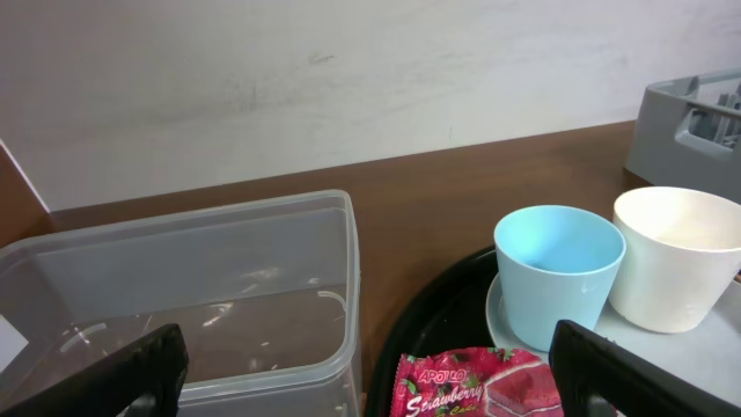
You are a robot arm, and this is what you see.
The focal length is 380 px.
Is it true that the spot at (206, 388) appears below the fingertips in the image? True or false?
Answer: True.
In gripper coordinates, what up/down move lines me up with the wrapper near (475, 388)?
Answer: 13.0 centimetres down.
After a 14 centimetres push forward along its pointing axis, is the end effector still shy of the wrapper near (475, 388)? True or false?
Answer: False.
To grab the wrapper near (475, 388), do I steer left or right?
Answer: Right.
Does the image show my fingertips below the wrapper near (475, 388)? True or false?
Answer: False.
